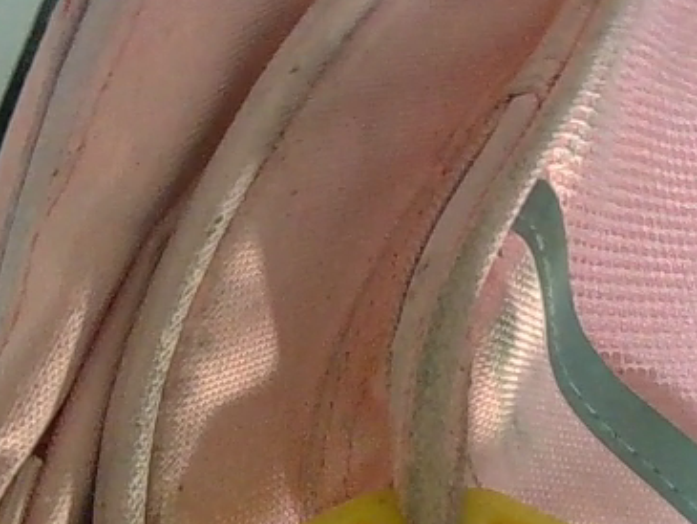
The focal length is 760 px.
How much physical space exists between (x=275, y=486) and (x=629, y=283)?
0.224 feet

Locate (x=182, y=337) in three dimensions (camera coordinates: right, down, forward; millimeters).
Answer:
(-23, 11, 109)

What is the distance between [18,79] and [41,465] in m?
0.075

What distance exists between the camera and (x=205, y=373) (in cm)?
11.1

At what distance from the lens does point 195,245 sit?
110 millimetres

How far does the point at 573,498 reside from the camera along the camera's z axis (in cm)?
12.6

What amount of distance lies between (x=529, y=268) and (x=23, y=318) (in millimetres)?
74

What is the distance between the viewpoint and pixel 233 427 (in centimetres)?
11.3

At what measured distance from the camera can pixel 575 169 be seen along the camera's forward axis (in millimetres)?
121

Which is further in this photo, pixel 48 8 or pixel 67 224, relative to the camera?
pixel 48 8

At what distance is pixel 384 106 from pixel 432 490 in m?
0.062

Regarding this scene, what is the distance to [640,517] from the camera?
0.431 ft

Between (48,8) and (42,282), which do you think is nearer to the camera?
(42,282)

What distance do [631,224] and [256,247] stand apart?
2.54 inches

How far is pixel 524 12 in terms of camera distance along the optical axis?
129 millimetres

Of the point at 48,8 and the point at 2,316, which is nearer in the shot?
the point at 2,316

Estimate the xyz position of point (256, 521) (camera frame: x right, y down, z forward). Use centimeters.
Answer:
(-1.3, 3.8, 11.3)

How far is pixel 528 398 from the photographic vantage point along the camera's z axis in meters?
0.122

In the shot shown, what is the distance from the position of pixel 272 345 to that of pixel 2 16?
81 millimetres

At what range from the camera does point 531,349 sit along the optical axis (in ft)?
0.397

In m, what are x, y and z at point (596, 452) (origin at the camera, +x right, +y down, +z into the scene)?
(0.043, 0.033, 0.128)
